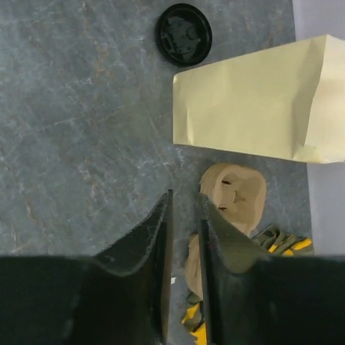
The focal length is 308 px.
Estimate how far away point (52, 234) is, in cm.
42.2
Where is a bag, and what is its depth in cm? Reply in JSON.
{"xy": [292, 102], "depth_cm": 28.5}
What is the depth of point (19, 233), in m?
0.40
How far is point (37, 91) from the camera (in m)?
0.39
